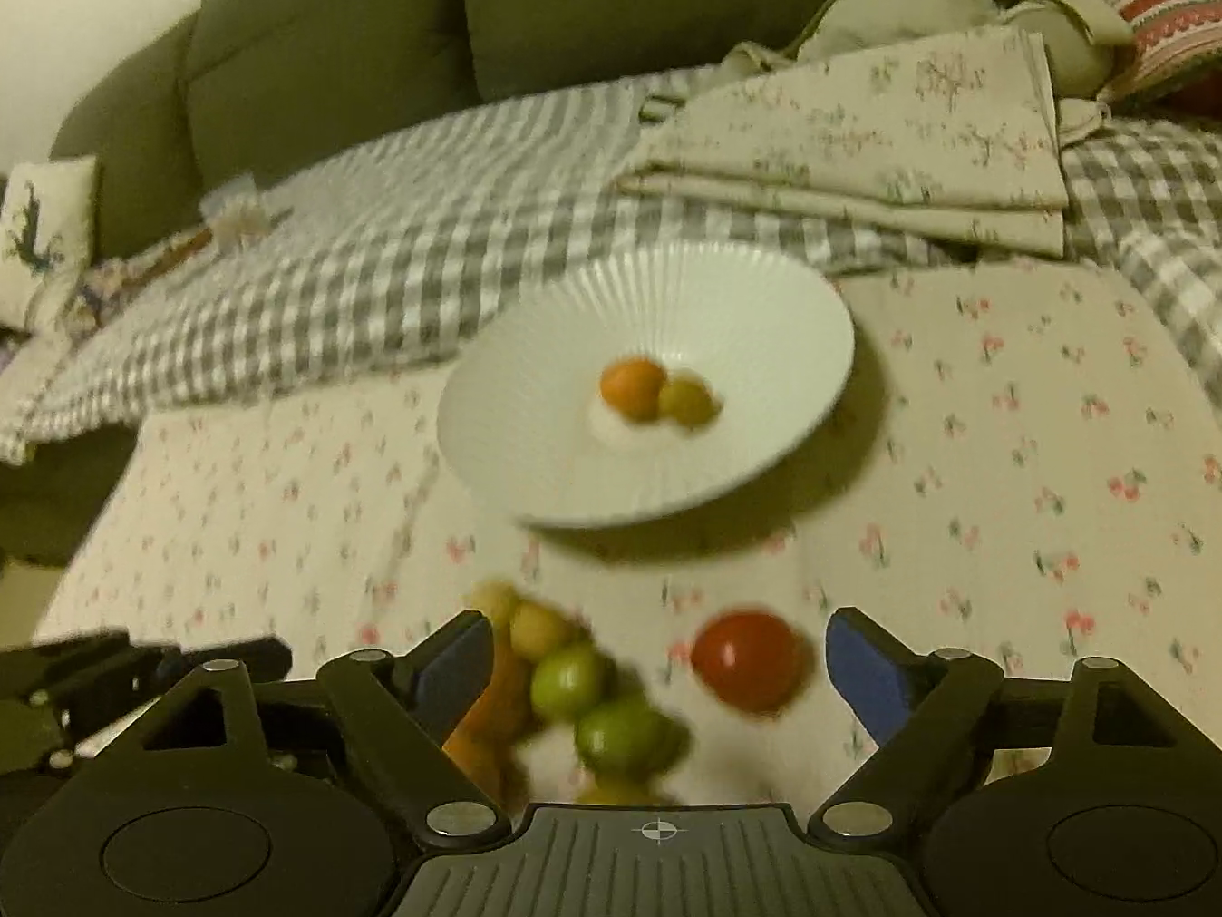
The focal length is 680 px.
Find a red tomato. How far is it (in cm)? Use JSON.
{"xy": [751, 659], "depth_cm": 21.9}
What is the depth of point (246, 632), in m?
0.317
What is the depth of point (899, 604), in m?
0.243
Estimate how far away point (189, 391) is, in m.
0.503
